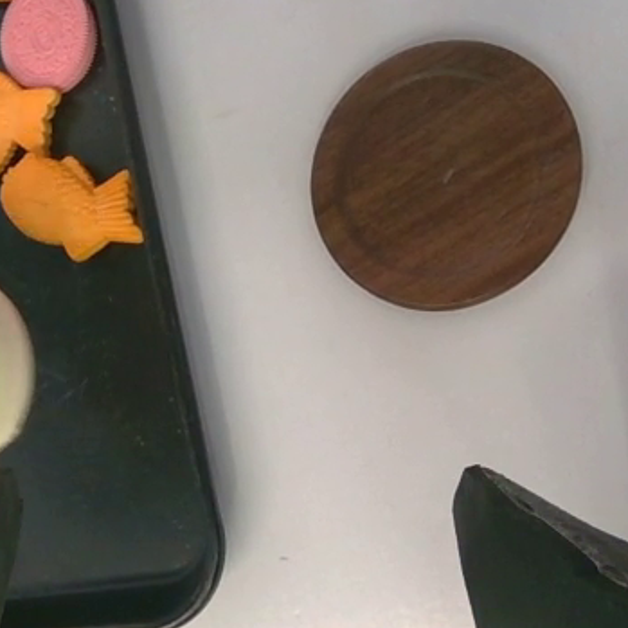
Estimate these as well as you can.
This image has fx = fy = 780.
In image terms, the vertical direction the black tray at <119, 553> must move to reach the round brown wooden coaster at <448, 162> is up.
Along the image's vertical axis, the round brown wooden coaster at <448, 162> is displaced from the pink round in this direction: down.
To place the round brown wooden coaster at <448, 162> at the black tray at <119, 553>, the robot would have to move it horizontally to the left in the image.
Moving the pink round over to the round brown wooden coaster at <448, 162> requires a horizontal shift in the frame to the right.
